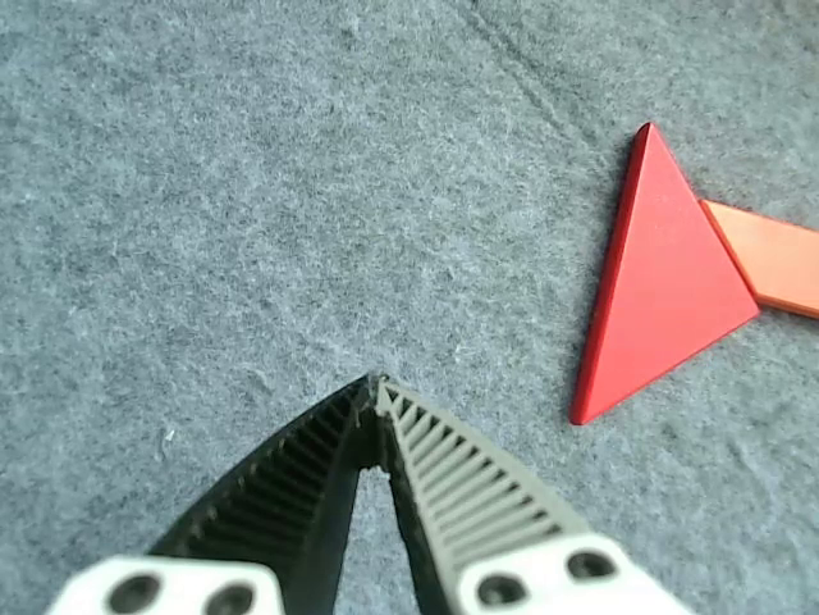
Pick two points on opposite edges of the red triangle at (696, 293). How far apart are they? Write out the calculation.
Physical size ≈ 4.7 cm
Edge pixels: (604, 271), (756, 308)
Size in the image = sqrt((756 - 604)^2 + (308 - 271)^2) = 156 px
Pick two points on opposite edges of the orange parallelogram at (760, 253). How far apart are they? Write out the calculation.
Physical size ≈ 2.3 cm
Edge pixels: (751, 287), (771, 218)
Size in the image = sqrt((771 - 751)^2 + (287 - 218)^2) = 72 px
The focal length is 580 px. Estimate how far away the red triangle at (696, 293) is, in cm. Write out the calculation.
Depth = focal length * physical size / size in the image = 580 * 4.7 / 156 = 17.5 cm
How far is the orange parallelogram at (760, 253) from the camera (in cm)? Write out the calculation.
Depth = focal length * physical size / size in the image = 580 * 2.3 / 72 = 18.5 cm
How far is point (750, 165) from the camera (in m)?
0.189
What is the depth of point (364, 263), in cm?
17.2
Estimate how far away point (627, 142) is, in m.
0.185
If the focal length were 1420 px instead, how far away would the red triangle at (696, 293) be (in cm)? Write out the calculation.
Depth = focal length * physical size / size in the image = 1420 * 4.7 / 156 = 42.8 cm
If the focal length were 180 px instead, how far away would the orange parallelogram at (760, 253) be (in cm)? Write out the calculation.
Depth = focal length * physical size / size in the image = 180 * 2.3 / 72 = 5.7 cm
